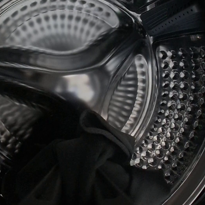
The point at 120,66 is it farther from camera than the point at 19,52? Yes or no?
Yes.
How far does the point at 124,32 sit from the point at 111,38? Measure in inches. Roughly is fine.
2 inches.
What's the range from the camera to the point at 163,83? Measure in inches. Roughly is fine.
12 inches.
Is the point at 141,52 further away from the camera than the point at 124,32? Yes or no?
Yes.
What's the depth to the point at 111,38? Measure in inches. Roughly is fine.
8 inches.
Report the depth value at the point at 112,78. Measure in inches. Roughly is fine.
8 inches.
